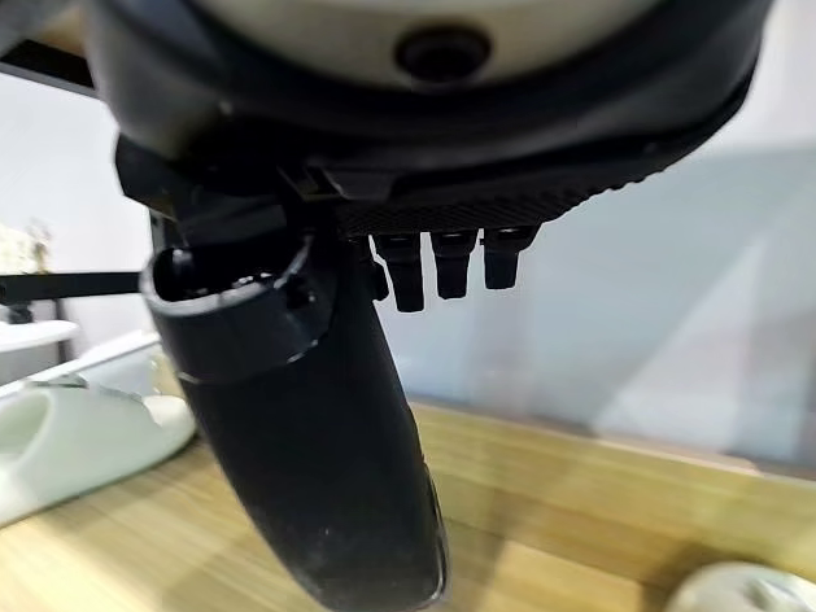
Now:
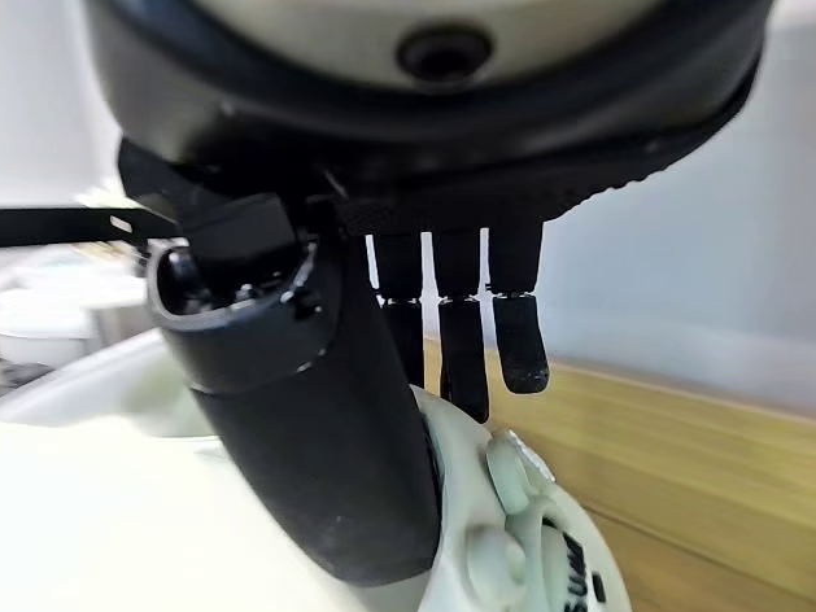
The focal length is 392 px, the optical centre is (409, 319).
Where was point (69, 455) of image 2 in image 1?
out of view
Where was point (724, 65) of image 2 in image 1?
on the gripper
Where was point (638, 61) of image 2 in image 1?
on the gripper
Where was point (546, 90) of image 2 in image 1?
on the gripper
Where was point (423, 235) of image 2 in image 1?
on the gripper
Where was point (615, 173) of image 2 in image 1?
on the gripper
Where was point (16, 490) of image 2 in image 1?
out of view
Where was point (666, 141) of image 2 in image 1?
on the gripper
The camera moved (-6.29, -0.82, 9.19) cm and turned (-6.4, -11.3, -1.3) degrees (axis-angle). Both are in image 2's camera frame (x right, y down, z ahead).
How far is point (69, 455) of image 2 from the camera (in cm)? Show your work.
In image 1: out of view, so can't triangulate
Depth by eye: about 18.9 cm
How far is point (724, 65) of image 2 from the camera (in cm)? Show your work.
In image 1: it moves with the camera, so can't triangulate
Depth by eye: about 5.4 cm
